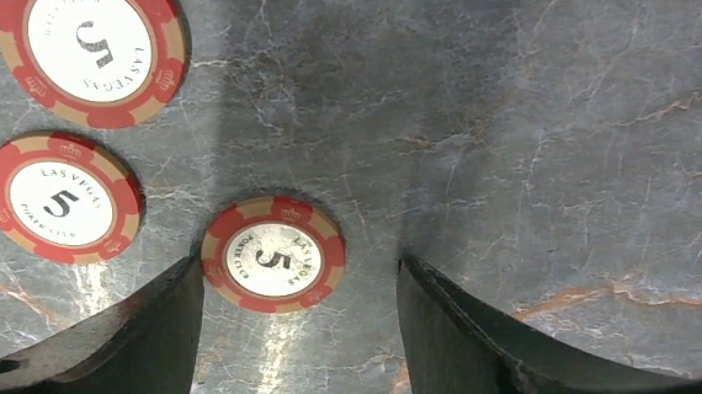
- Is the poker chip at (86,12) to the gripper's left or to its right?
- Left
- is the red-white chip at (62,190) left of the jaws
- Yes
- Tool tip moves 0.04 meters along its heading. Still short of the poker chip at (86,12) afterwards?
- No
